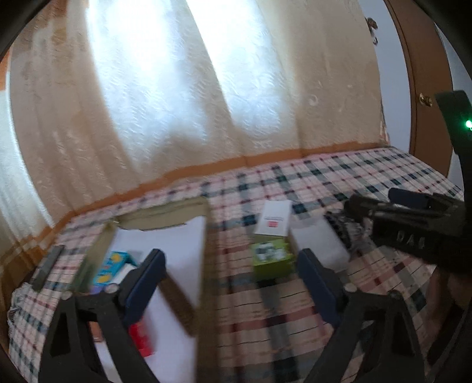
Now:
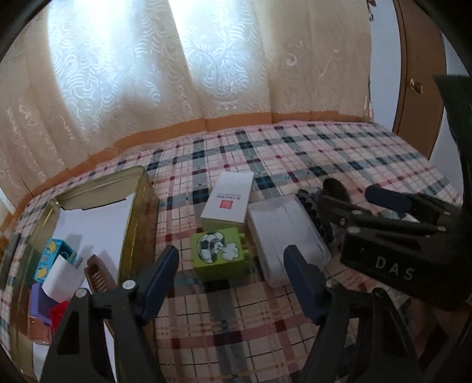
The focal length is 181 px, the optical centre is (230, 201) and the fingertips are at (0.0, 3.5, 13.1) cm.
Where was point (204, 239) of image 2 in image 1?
[259, 247]
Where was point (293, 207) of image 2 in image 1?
[321, 225]
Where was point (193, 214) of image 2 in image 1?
[245, 233]
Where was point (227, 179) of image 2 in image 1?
[271, 206]
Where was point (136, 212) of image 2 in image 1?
[206, 232]
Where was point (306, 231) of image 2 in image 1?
[332, 240]
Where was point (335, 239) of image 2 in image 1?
[352, 246]
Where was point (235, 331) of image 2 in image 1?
[281, 314]
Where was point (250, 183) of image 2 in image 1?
[289, 209]
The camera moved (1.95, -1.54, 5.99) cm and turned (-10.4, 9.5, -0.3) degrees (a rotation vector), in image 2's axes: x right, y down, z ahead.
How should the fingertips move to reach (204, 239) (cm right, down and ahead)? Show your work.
Match in image 1: (259, 247)
Lens distortion: small
Without the rotation = (259, 247) rotated by (10.4, -9.5, 0.3) degrees = (228, 213)
Disparity in y = 213 - 239 = -26 px
Pixels from centre = 213 - 201 = 12 px
Depth = (focal length * move down - pixels from centre * move ahead) / disparity = (181 * (-1.54) - 12 * 5.99) / (-26) = (-278.74 - 71.88) / (-26) = -350.62 / (-26) = 13.5 cm
Right of the camera = (x - centre x) * depth / focal length = (204 - 230) * 13.5 / 181 = -1.9 cm
Down from the camera = (y - centre y) * depth / focal length = (239 - 201) * 13.5 / 181 = 2.8 cm
Offset = (right, down, depth) - fingertips = (-1.9, 2.8, 13.5) - (0.0, 3.5, 13.1) = (-1.9, -0.7, 0.4) cm
Between the fingers? maybe
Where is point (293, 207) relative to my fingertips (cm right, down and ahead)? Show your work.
Match in image 1: (321, 225)
Lens distortion: too large to triangulate
Depth by eye: about 16.4 cm
Right of the camera: about 5.9 cm
Down from the camera: about 0.6 cm
Offset = (right, down, depth) - fingertips = (5.9, 0.6, 16.4) - (0.0, 3.5, 13.1) = (5.9, -2.9, 3.3) cm
Between the fingers? no
